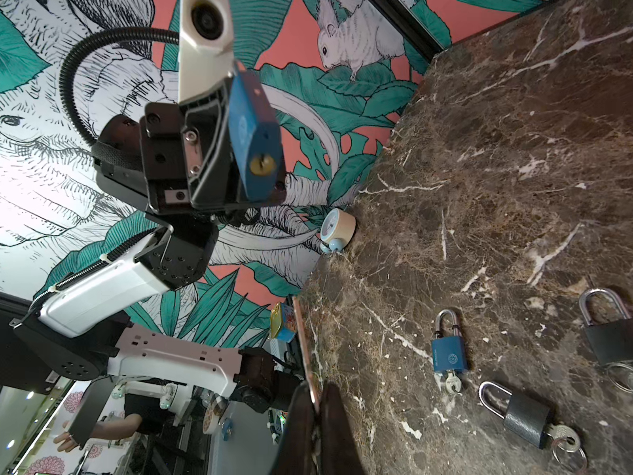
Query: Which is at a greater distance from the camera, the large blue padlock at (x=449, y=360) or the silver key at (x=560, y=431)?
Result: the large blue padlock
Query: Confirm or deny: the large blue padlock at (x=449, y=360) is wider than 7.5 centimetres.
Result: no
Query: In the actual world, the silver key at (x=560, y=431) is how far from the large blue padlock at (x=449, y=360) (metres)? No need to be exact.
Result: 0.10 metres
